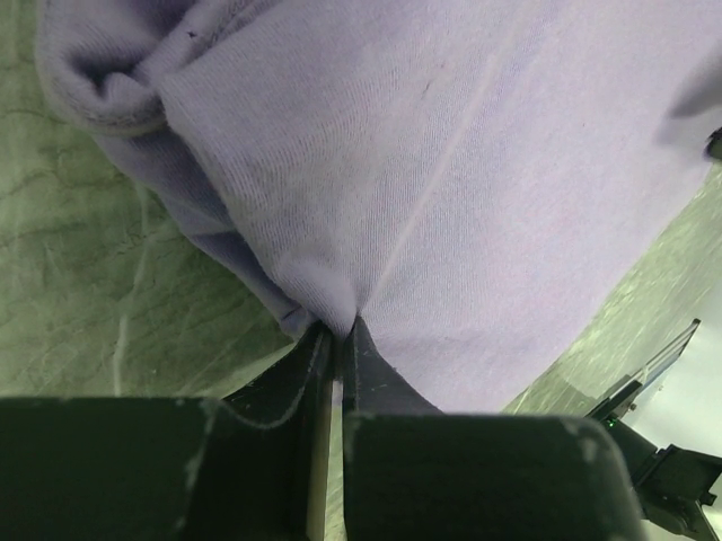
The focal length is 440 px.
how far away is the spot at (43, 71) from the camera in this shot
In mm, please.
Roughly 76 mm.
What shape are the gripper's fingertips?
They taper to narrow, wedge-like tips.
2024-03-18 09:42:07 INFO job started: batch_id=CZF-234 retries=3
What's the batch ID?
The batch ID is CZF-234.
In terms of distance from the camera, by what margin does the spot at (483, 360) exceed the spot at (249, 144), in mm?
Roughly 134 mm.
Distance of the spot at (684, 265) from the lens, in mm?
Roughly 443 mm.
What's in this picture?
A black gripper is pinching a light purple cloth on a greenish-grey surface with faint pale lines, with some black equipment at the right.
how about the cloth at (451, 169), is it farther than 300 mm from the camera
No.
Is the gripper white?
No, it's black.
